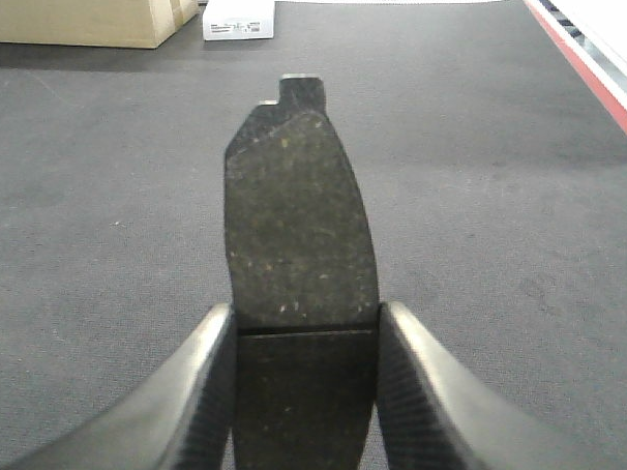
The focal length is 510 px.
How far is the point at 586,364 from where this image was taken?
40.3 cm

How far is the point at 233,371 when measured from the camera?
0.386 feet

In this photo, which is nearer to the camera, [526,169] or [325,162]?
[325,162]

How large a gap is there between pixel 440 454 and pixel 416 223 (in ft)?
1.575

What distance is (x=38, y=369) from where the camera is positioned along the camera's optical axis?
0.409 meters

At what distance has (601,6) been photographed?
2.910ft

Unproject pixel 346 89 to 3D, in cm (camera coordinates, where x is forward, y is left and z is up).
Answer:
(82.1, -5.3, 23.6)

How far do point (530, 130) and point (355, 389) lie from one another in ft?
2.185

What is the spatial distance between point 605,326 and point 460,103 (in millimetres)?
439

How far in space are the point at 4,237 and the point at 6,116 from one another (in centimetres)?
32.2

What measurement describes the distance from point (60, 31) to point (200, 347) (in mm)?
1081

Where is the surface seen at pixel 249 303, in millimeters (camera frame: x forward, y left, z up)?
(119, 15, -16)

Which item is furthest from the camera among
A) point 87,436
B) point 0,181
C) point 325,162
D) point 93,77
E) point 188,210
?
point 93,77

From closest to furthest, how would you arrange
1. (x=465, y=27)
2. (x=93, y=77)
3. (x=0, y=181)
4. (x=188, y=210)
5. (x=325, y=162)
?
(x=325, y=162) → (x=188, y=210) → (x=0, y=181) → (x=93, y=77) → (x=465, y=27)

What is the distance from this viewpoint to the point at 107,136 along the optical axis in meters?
0.707

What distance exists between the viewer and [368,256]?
0.398 feet

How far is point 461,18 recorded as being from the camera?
3.579 feet

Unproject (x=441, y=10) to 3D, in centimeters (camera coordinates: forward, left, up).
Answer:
(113.4, -28.6, 50.3)

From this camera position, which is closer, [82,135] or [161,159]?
[161,159]

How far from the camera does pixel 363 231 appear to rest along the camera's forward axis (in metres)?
0.121

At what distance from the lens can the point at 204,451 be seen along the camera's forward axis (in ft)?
0.277

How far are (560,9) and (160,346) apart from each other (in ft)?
3.497

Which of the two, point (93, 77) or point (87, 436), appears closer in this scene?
point (87, 436)
